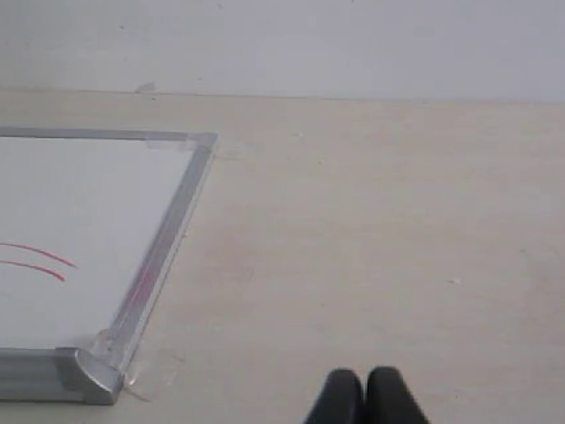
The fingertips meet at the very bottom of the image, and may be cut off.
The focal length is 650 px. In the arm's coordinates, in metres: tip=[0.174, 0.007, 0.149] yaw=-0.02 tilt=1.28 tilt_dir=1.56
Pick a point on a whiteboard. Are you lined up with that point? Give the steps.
Whiteboard: at (82, 375)
Spot straight below the gripper: below the image
Error right in the image ~ -0.138 m
Error up in the image ~ 0.138 m
Image right, in the arm's axes = (cos(yaw), sin(yaw)) = (cos(-0.02), sin(-0.02)) = (1.000, -0.020)
Image up, in the arm's axes = (-sin(yaw), cos(yaw)) = (0.020, 1.000)
Move = error right * image right + error up * image up = -0.138 * (1.000, -0.020) + 0.138 * (0.020, 1.000) = (-0.135, 0.141) m
Target = tip + move = (0.174, 0.007) + (-0.135, 0.141) = (0.039, 0.148) m
Length of the move = sqrt((-0.135)**2 + 0.141**2) = 0.195 m
Lined up (within 0.02 m)? 0.195 >= 0.02, so no
